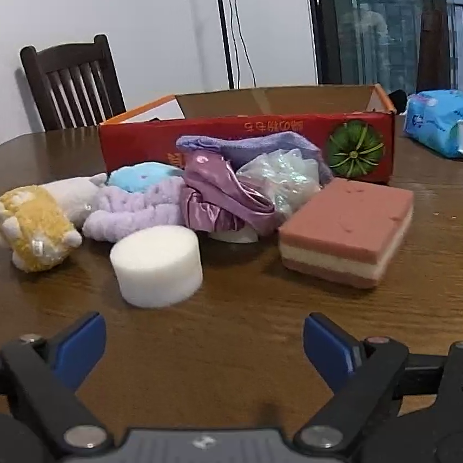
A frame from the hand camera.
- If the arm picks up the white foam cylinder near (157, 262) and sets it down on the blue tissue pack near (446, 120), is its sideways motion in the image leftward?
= no
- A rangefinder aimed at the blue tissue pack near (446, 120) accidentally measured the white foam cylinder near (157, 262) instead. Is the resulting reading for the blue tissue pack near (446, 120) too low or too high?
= too low
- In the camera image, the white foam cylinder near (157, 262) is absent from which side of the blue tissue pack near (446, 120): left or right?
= right
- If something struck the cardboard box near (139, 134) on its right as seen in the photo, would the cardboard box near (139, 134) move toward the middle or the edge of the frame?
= the edge
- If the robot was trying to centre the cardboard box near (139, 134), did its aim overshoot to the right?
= yes
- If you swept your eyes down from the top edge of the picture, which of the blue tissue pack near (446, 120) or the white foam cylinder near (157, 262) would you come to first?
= the blue tissue pack
